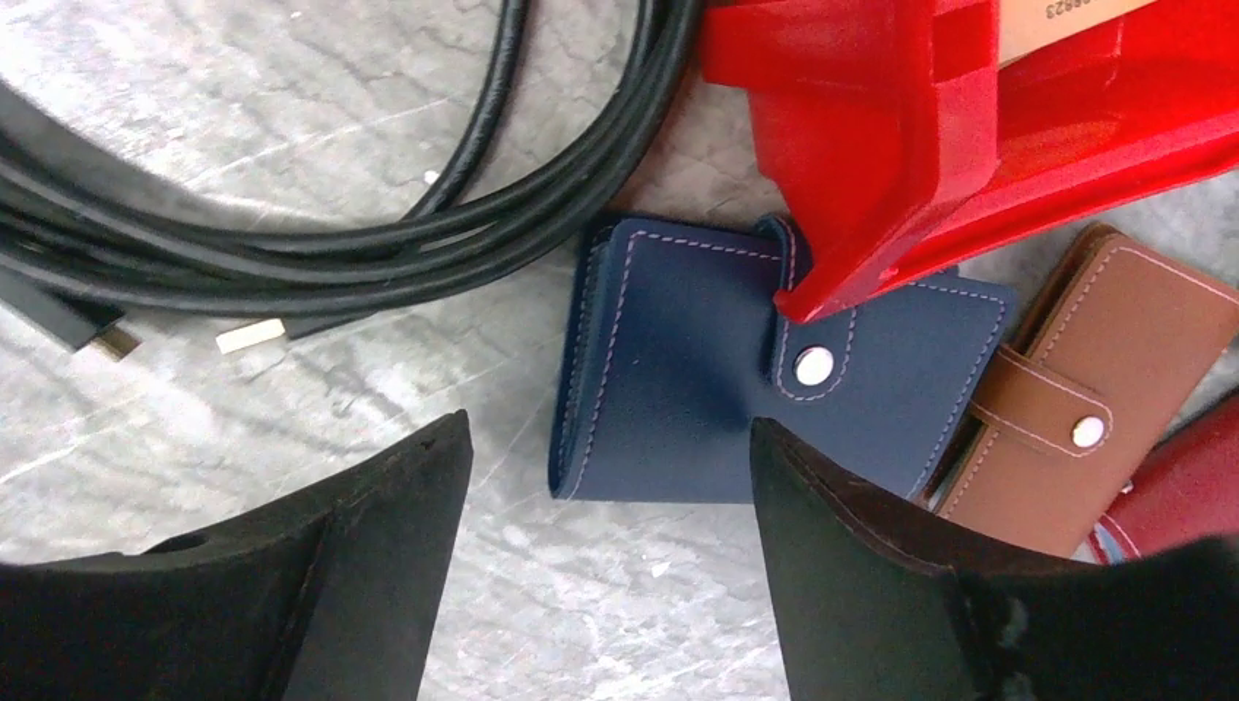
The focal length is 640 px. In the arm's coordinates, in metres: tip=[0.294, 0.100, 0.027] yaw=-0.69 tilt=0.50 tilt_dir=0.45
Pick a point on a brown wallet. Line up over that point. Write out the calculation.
Brown wallet: at (1128, 327)
Going straight down, the gripper lands at: (606, 427)
Offset right in the picture: about 0.153 m
Offset up in the picture: about 0.010 m
Picture right, in the arm's axes = (cos(yaw), sin(yaw)) = (cos(-0.69), sin(-0.69)) = (0.771, -0.637)
Picture up, in the arm's axes = (-sin(yaw), cos(yaw)) = (0.637, 0.771)
Move = offset right * picture right + offset up * picture up = 0.153 * (0.771, -0.637) + 0.010 * (0.637, 0.771) = (0.124, -0.090) m
Goal = tip + move = (0.294, 0.100) + (0.124, -0.090) = (0.418, 0.010) m
Length of the move = sqrt(0.124^2 + (-0.090)^2) = 0.153 m
Lined up already (within 0.02 m)? 0.153 >= 0.02, so no
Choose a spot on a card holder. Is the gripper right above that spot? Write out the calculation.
Card holder: at (690, 361)
Going straight down, the gripper lands at: (606, 427)
Offset right in the picture: about 0.019 m
Offset up in the picture: about 0.016 m
Picture right, in the arm's axes = (cos(yaw), sin(yaw)) = (cos(-0.69), sin(-0.69)) = (0.771, -0.637)
Picture up, in the arm's axes = (-sin(yaw), cos(yaw)) = (0.637, 0.771)
Move = offset right * picture right + offset up * picture up = 0.019 * (0.771, -0.637) + 0.016 * (0.637, 0.771) = (0.025, 0.000) m
Goal = tip + move = (0.294, 0.100) + (0.025, 0.000) = (0.319, 0.100) m
Length of the move = sqrt(0.025^2 + 0.000^2) = 0.025 m
Lined up (within 0.02 m)? 0.025 >= 0.02, so no
